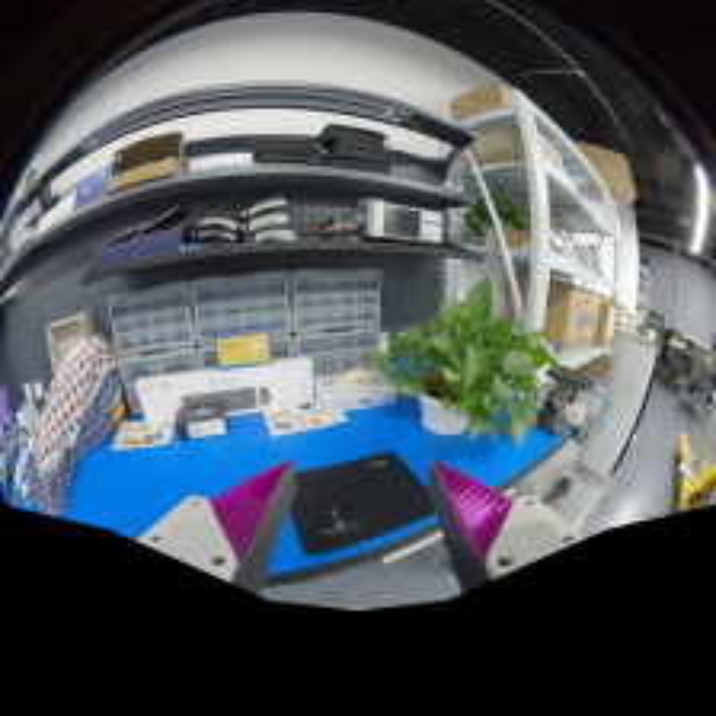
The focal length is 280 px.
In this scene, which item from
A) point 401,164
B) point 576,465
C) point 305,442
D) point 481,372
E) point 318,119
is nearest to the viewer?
point 481,372

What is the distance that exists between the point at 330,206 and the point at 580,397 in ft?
5.591

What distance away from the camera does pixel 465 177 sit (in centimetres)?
95.3

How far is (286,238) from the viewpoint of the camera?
25.79 inches

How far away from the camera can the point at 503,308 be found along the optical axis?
1.370 meters

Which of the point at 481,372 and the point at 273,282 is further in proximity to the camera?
the point at 273,282

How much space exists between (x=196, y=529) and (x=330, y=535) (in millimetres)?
397

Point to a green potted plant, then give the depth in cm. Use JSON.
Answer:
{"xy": [481, 359], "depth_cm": 52.2}

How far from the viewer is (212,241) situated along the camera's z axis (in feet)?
2.044

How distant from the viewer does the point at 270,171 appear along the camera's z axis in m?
0.580

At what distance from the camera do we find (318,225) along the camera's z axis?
2.835 ft

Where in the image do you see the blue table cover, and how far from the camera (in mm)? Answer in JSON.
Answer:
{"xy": [161, 474], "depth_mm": 473}

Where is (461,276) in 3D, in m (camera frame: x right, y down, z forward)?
(0.458, -0.358, 1.147)

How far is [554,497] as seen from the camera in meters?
1.222

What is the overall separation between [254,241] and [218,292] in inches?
6.67

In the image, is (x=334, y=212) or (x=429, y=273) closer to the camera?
(x=334, y=212)

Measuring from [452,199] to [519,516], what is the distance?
3.250 feet

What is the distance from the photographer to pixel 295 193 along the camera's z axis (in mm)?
794

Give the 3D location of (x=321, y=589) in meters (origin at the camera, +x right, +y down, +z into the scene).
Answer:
(-0.168, 1.045, 0.909)
